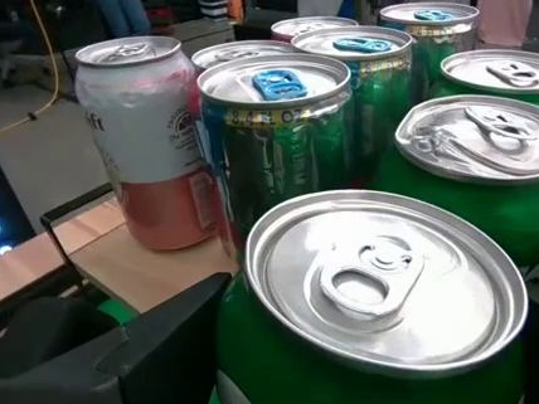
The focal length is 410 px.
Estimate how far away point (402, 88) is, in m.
0.169
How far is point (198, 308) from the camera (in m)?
0.082
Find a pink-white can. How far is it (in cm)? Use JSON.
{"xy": [149, 137], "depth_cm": 21.9}
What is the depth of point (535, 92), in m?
0.158
